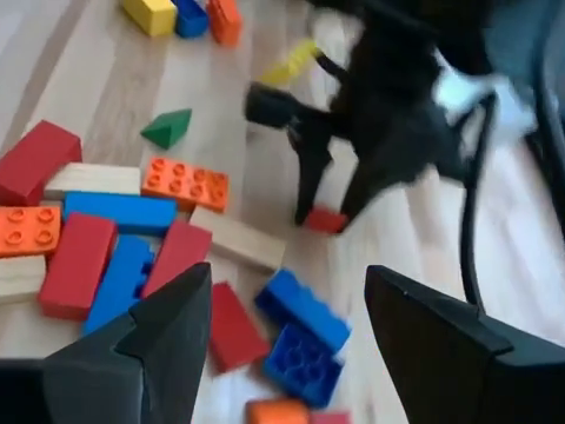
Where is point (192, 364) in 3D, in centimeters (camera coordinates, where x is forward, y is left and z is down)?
(8.5, 2.0, 3.4)

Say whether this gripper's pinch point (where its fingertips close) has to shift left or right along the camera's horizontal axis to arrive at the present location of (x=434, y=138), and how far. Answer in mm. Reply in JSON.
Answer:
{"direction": "right", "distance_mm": 84}

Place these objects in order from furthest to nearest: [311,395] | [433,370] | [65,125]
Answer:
[65,125] → [311,395] → [433,370]

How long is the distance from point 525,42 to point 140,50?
329 mm

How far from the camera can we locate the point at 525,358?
58mm

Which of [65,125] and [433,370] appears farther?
[65,125]

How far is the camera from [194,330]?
8.6 centimetres

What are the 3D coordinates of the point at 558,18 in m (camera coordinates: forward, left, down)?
(0.184, -0.126, -0.089)

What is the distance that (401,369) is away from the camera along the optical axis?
0.086 m

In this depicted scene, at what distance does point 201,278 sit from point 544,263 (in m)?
0.454

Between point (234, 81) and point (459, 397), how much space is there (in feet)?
1.260

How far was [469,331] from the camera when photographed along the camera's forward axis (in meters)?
0.067

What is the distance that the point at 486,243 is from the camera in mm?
413

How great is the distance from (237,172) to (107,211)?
119mm

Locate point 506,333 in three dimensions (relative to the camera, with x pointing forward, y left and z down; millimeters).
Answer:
(67, -38, 21)

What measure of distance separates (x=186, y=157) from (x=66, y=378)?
299mm

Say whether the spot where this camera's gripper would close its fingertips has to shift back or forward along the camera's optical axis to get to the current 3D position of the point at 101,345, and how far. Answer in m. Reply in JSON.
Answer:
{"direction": "back", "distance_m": 0.049}

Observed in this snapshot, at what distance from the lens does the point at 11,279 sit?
212 millimetres

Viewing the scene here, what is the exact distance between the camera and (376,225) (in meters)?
0.368

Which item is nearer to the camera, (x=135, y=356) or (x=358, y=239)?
(x=135, y=356)

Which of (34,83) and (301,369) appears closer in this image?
(301,369)

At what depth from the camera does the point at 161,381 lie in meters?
0.067

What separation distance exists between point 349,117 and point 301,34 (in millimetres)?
279

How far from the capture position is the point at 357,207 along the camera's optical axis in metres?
0.318

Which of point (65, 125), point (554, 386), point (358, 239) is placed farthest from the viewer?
point (358, 239)

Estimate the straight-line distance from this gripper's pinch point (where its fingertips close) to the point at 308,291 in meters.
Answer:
0.160

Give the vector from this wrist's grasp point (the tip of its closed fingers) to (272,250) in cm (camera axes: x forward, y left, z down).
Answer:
(18.1, 1.1, 1.0)
